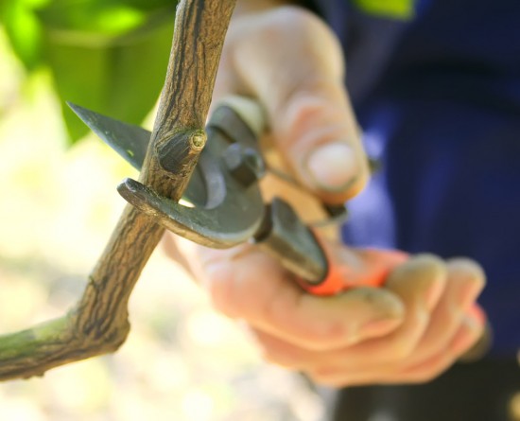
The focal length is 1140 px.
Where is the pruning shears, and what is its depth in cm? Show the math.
Pixel: (236, 199)
Endpoints: (69, 105), (381, 284)
Apparent size = √((381 - 69)² + (284 - 105)²) = 360 px
Real size ≈ 13.4 cm
Depth = focal length × real size / apparent size = 1140 × 13.4 / 360 = 42.4 cm
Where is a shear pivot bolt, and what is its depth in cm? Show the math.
Pixel: (244, 164)
Endpoints: (228, 147), (258, 179)
Apparent size = √((258 - 228)² + (179 - 147)²) = 44 px
Real size ≈ 1.7 cm
Depth = focal length × real size / apparent size = 1140 × 1.7 / 44 = 44.0 cm
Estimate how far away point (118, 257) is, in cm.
34.8
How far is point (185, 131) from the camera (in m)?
0.319
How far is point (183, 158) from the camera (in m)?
0.322
